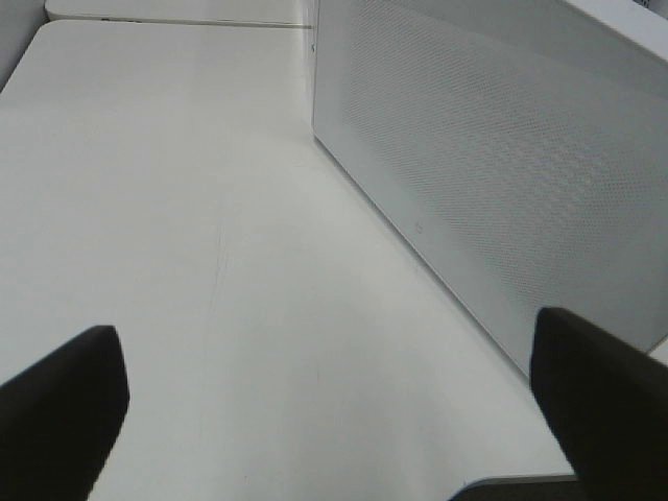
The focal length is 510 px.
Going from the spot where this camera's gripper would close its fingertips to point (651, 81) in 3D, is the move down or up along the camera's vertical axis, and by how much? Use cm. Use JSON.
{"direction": "up", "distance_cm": 9.4}

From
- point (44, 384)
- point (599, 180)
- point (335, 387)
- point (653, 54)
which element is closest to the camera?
point (44, 384)

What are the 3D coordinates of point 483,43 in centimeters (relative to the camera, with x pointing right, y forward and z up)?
(8.7, 29.9, 10.6)

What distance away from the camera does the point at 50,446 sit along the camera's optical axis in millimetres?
91

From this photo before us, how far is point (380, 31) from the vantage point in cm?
38.2

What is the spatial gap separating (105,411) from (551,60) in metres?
0.252

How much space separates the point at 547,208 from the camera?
302 mm

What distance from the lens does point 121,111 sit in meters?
0.568

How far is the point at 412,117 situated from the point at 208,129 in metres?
0.259

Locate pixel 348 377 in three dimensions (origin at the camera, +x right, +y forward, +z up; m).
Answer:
(0.012, 0.380, -0.110)

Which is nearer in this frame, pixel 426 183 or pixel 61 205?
pixel 426 183

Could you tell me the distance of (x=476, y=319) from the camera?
1.367ft

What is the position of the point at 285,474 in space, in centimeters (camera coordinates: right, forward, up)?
(-3.0, 33.4, -15.9)

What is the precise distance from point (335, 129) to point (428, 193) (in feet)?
0.467

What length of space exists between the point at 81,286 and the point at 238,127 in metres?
0.234

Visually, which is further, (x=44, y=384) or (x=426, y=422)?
(x=426, y=422)

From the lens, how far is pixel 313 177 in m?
0.516

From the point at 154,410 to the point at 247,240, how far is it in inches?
6.32

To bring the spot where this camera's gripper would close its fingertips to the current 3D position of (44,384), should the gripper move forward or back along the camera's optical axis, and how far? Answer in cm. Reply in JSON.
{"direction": "back", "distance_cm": 3.0}

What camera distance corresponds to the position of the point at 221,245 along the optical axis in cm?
45.3

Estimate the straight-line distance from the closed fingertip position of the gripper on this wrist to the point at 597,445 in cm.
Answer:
5.6

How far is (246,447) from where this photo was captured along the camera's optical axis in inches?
13.53

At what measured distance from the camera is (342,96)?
465 millimetres

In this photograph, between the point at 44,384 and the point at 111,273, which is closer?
the point at 44,384

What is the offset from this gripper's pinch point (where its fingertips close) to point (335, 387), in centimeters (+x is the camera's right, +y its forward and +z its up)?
(0.3, 25.3, -8.4)

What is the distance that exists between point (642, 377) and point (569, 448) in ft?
0.098

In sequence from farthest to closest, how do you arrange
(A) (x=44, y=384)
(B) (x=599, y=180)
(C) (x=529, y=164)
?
(C) (x=529, y=164)
(B) (x=599, y=180)
(A) (x=44, y=384)
